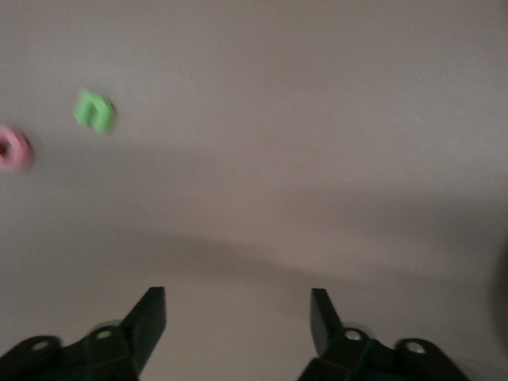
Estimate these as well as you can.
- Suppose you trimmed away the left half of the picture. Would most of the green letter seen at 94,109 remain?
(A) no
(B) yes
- A
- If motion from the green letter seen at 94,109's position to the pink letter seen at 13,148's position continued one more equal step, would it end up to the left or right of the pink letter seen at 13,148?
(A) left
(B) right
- A
